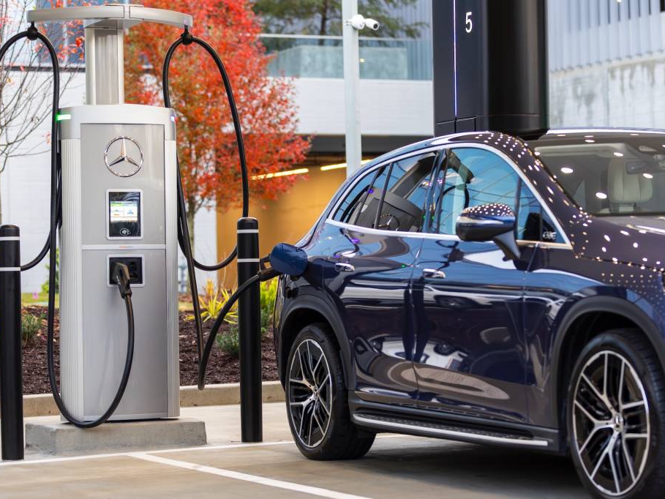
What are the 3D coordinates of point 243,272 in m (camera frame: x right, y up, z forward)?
(-0.60, -0.15, 9.05)

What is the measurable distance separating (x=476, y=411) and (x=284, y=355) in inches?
85.6

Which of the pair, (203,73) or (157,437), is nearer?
(157,437)

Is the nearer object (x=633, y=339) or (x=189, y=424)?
(x=633, y=339)

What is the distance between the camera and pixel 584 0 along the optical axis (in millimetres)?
24605

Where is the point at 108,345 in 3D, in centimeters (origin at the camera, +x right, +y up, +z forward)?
(-148, -64, 889)

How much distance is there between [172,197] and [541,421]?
12.4 ft

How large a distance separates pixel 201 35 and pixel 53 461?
1507 centimetres

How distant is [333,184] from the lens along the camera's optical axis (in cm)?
3391

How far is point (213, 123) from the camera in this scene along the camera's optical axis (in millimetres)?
22923

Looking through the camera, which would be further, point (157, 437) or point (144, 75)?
point (144, 75)

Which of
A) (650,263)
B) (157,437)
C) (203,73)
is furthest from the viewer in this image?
(203,73)

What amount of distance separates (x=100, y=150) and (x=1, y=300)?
3.87 feet

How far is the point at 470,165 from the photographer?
707cm

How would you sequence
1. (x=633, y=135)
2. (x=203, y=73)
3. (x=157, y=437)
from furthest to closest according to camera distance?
(x=203, y=73) > (x=157, y=437) > (x=633, y=135)

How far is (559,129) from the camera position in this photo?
722cm

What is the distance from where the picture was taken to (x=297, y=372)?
8252 millimetres

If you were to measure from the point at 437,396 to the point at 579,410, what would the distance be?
107cm

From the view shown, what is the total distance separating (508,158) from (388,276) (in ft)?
3.24

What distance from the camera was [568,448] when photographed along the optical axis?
6.09 meters

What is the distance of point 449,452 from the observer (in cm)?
830

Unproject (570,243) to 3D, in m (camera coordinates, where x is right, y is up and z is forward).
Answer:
(1.07, 0.03, 6.07)

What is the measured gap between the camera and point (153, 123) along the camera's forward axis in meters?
8.98
